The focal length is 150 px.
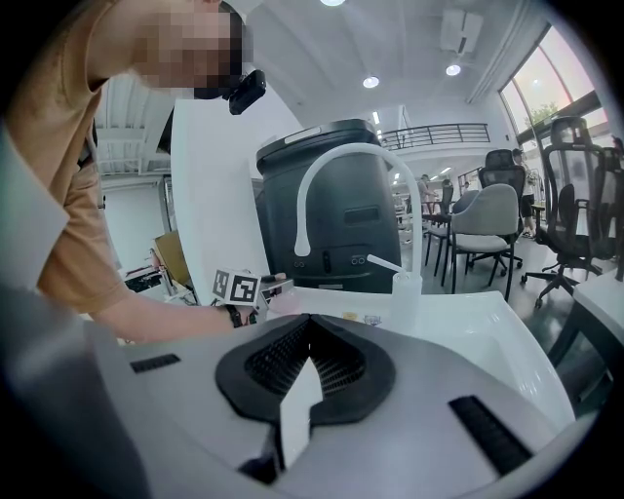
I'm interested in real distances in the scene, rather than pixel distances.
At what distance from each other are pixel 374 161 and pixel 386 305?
0.465 m

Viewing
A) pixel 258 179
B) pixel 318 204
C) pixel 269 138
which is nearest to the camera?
pixel 318 204

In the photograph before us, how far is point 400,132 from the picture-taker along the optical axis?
12.377ft

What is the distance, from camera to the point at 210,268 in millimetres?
403

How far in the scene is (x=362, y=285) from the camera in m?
0.528

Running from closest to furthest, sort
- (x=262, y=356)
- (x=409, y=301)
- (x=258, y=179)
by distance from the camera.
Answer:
1. (x=262, y=356)
2. (x=409, y=301)
3. (x=258, y=179)

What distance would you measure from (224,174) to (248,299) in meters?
0.419

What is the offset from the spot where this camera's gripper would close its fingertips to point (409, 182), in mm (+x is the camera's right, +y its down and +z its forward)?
(161, -152, 93)

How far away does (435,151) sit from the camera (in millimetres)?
3376

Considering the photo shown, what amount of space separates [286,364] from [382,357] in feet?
0.190

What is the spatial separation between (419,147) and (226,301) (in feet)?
19.155

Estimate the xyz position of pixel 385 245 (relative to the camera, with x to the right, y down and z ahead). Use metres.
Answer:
(0.264, 0.001, 0.495)

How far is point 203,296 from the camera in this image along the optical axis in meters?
0.466

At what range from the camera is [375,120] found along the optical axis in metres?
3.994

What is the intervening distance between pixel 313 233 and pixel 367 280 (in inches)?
10.47

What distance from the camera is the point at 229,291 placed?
0.817 feet

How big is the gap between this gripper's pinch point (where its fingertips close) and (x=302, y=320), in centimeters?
1.1

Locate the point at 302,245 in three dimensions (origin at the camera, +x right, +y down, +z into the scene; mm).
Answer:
(-16, 1, 265)

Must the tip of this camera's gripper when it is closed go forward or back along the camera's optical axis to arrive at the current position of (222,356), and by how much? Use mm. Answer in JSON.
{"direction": "back", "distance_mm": 55}

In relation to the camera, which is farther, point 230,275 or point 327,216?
point 327,216

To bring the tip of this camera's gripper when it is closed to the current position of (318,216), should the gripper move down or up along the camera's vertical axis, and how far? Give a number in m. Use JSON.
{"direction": "up", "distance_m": 0.154}

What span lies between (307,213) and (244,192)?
0.249 meters

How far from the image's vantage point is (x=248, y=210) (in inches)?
20.33

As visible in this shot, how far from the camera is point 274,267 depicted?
0.668 metres

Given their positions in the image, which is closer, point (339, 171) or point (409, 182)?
point (409, 182)

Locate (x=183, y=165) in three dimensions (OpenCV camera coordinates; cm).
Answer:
(-39.9, -24.9, 34.0)

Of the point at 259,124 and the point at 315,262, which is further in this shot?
the point at 259,124
